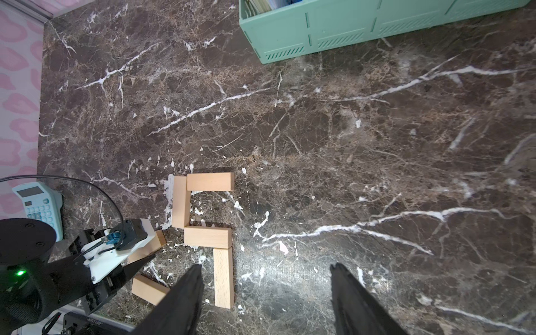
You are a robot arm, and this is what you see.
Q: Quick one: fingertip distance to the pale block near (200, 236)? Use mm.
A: ~270 mm
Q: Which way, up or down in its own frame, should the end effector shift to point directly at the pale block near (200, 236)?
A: down
